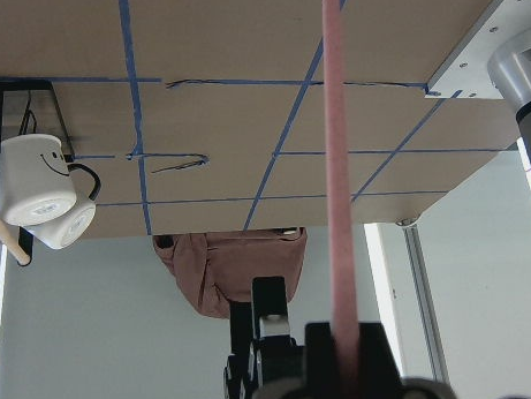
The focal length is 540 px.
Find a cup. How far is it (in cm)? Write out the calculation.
Location: (35, 185)
Edges: (17, 137), (42, 222)
Span in pixels = √((42 − 17)² + (222 − 137)²) = 89 px
True span ≈ 11.0 cm
Depth = focal length × true span / span in pixels = 540 × 11.0 / 89 = 66.7 cm
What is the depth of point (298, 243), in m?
2.315
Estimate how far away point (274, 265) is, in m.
2.282
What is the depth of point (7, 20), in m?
0.570
